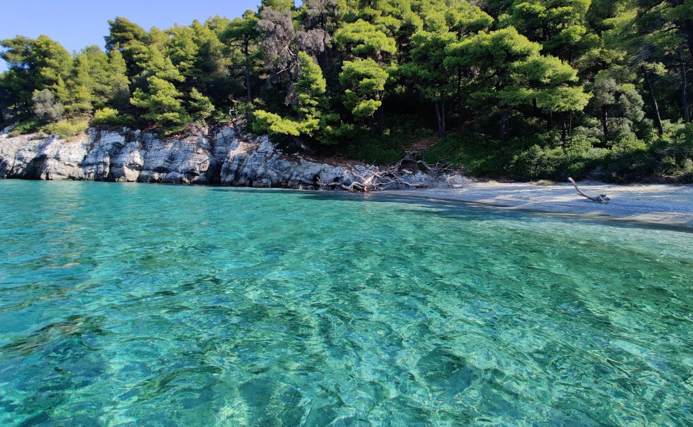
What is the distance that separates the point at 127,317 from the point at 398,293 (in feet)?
13.8

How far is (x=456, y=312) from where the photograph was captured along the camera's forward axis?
5.03 m

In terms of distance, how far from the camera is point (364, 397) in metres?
3.25

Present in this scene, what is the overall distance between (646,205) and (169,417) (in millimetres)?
17041

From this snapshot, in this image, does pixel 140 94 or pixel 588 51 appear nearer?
pixel 588 51

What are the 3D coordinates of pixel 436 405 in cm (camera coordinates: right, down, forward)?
(87, 185, 312)

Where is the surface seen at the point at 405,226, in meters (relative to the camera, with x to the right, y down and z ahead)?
(2.18, 0.46, 11.78)

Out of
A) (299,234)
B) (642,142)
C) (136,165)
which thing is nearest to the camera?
(299,234)

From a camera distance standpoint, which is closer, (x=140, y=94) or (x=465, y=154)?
(x=465, y=154)

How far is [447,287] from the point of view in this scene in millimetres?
6018

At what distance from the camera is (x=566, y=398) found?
125 inches

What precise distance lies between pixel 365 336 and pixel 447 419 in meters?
1.57

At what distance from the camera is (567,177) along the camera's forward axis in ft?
60.7

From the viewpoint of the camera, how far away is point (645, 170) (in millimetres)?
16017

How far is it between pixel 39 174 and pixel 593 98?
2089 inches

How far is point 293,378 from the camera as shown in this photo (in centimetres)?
353

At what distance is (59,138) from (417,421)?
48213mm

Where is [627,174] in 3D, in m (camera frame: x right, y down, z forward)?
(14.80, -2.04, 16.64)

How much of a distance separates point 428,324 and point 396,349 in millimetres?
826

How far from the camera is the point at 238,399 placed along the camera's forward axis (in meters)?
3.23

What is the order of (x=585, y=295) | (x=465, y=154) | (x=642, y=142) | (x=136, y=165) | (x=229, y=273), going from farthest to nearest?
(x=136, y=165) → (x=465, y=154) → (x=642, y=142) → (x=229, y=273) → (x=585, y=295)

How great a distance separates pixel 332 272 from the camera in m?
6.85

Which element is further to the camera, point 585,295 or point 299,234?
point 299,234
